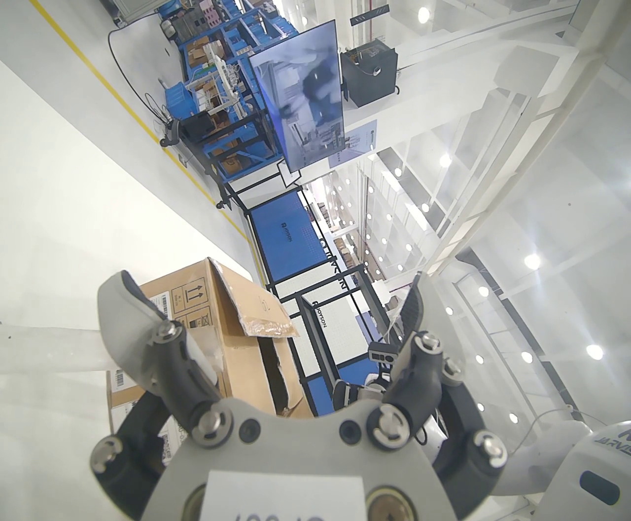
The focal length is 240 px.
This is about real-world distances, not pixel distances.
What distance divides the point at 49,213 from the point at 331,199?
5720mm

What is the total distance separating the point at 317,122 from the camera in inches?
102.10

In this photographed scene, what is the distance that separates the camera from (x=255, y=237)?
401.1cm

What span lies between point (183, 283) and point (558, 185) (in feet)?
18.009

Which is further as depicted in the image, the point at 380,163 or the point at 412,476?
the point at 380,163

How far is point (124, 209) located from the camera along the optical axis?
0.420 metres

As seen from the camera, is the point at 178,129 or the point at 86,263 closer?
the point at 86,263

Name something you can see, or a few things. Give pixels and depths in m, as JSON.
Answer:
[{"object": "box", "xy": [198, 301], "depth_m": 0.273}]

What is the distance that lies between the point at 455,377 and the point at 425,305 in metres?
0.029

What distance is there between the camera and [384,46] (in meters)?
2.842

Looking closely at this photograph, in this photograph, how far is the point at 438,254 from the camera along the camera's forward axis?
513.4 centimetres

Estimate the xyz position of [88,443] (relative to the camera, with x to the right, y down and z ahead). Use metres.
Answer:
(-0.210, 0.175, 0.210)

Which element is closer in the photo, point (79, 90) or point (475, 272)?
point (79, 90)

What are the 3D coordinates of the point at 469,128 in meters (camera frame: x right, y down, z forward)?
(3.027, -2.459, 4.067)

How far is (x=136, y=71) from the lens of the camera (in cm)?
219.8

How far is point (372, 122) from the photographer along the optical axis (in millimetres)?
3336

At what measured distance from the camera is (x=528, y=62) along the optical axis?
2.787 m

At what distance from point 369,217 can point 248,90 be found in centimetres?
388.1
